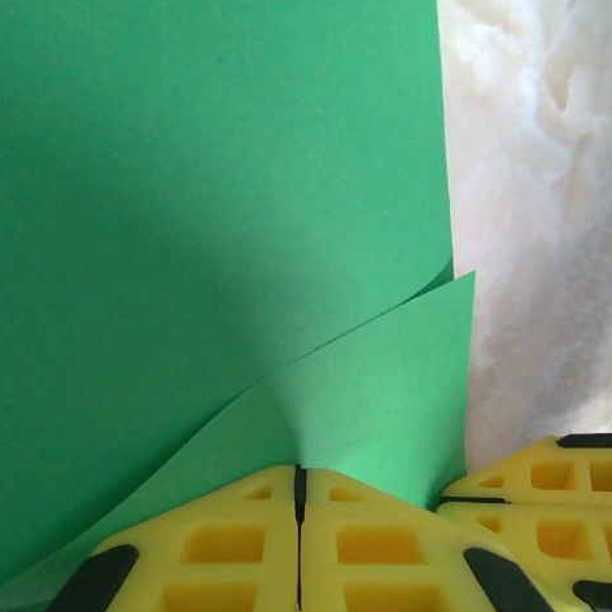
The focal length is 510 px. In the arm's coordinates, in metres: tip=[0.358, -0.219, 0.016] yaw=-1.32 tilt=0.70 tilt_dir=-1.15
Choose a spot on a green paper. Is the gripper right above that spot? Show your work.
Green paper: pixel (370, 407)
Going straight down, the gripper lands at: (292, 487)
Offset right in the image: about 0.018 m
Offset up in the image: about 0.011 m
Image right, in the arm's axes = (cos(yaw), sin(yaw)) = (cos(-1.32), sin(-1.32)) = (0.248, -0.969)
Image up, in the arm's axes = (-sin(yaw), cos(yaw)) = (0.969, 0.248)
Move = offset right * image right + offset up * image up = 0.018 * (0.248, -0.969) + 0.011 * (0.969, 0.248) = (0.015, -0.015) m
Goal = tip + move = (0.358, -0.219) + (0.015, -0.015) = (0.373, -0.234) m
Length of the move = sqrt(0.015^2 + (-0.015)^2) = 0.021 m
Lined up (within 0.02 m)? 0.021 >= 0.02, so no
